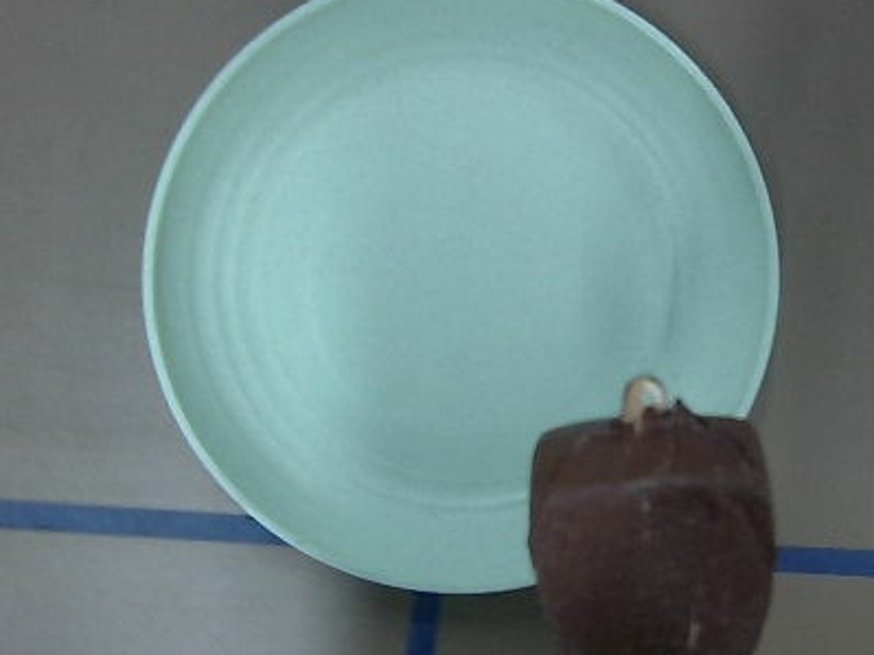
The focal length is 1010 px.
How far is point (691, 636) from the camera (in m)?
0.127
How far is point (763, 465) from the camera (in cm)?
13.3
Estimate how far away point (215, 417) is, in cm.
32.4
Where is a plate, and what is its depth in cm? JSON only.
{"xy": [461, 200], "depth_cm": 34.0}
